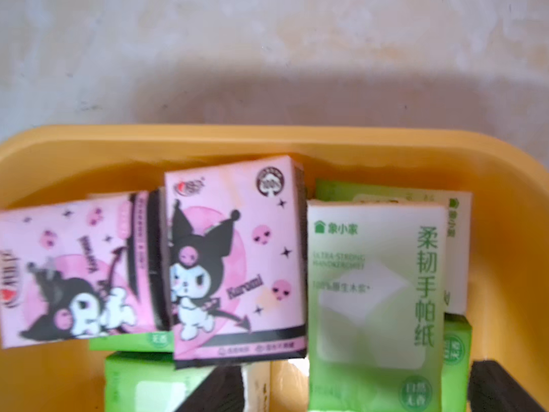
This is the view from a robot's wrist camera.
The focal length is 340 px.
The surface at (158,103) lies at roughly 21.4 cm from the camera.
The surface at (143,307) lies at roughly 14.6 cm from the camera.
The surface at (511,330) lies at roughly 14.9 cm from the camera.
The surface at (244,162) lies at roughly 14.0 cm from the camera.
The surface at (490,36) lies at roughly 16.2 cm from the camera.
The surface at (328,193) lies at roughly 15.4 cm from the camera.
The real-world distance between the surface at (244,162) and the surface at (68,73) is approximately 15.0 cm.
